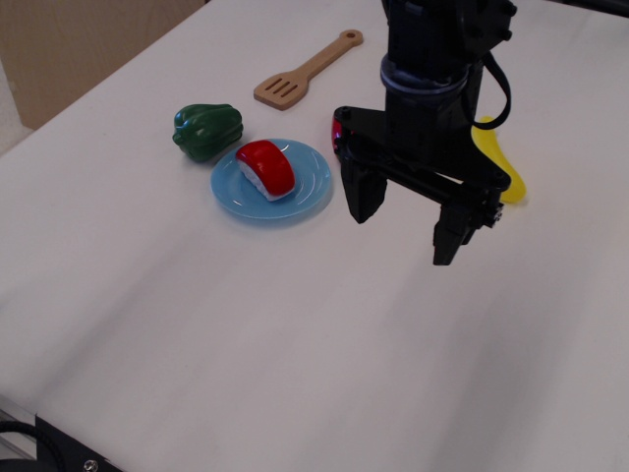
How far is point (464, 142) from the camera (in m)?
0.303
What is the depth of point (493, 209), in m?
0.295
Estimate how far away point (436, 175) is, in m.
0.314
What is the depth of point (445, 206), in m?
0.298
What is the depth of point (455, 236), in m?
0.306
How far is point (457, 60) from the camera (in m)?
0.260
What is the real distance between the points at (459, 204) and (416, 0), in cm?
10.0
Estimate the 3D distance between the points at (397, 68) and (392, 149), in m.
0.046
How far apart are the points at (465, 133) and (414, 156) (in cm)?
3.4
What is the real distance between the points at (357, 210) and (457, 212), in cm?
7.1
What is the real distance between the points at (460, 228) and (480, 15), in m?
0.105
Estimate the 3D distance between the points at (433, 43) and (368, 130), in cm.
7.5
